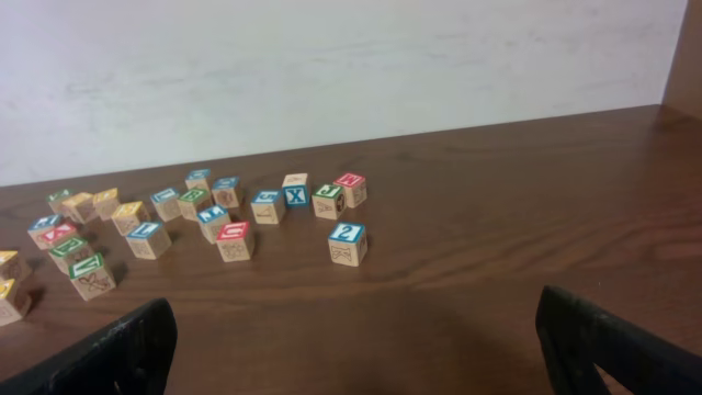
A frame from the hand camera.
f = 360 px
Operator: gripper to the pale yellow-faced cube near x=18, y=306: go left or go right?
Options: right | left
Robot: left
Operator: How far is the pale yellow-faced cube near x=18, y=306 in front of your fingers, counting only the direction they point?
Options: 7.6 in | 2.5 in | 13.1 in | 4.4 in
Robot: 7.6 in
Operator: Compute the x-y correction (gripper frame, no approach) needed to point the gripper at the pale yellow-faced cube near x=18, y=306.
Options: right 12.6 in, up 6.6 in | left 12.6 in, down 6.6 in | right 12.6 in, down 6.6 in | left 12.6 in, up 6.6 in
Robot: left 12.6 in, down 6.6 in
